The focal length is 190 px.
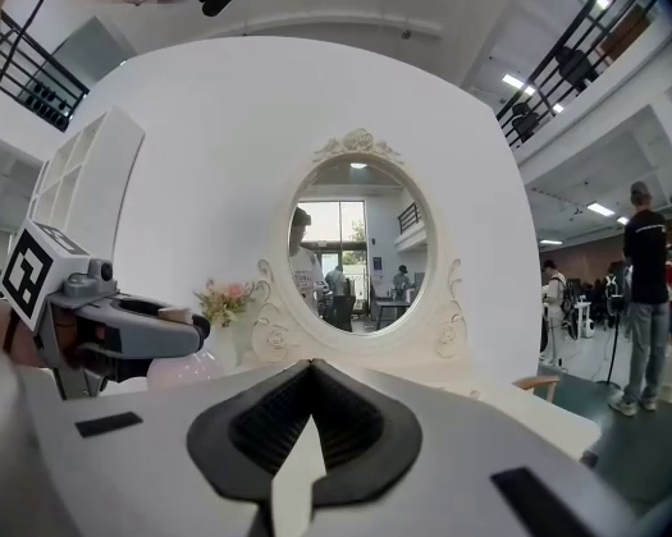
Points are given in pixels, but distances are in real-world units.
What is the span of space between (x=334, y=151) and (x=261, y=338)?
636 mm

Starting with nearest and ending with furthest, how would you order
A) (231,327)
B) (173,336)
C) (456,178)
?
(173,336), (231,327), (456,178)

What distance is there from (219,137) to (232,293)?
0.66 meters

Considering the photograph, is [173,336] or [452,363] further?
[452,363]

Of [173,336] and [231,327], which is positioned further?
[231,327]

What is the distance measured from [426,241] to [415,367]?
40.2 centimetres

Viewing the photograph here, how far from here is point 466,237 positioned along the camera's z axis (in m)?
0.60

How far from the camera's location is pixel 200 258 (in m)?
0.56

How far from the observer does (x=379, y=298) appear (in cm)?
61.2

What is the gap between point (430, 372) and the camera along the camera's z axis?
0.53 meters

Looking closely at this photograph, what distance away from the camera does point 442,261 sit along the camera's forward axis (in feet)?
1.88

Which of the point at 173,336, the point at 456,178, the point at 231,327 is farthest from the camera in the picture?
the point at 456,178

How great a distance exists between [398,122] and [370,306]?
69.4 cm

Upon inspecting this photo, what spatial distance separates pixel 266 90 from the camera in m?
0.64

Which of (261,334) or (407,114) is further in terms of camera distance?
(407,114)

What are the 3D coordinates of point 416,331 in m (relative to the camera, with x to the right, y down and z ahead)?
(0.243, 0.188, 0.552)

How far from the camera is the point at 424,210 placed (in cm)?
60.8

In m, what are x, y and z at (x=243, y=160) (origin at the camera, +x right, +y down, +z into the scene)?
(-0.328, -0.398, 0.598)

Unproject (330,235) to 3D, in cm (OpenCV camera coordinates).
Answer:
(-1.6, -10.6, 62.0)

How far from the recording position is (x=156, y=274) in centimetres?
55.3

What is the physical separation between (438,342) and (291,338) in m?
0.45

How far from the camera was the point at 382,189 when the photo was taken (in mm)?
647

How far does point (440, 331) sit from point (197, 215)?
905 mm
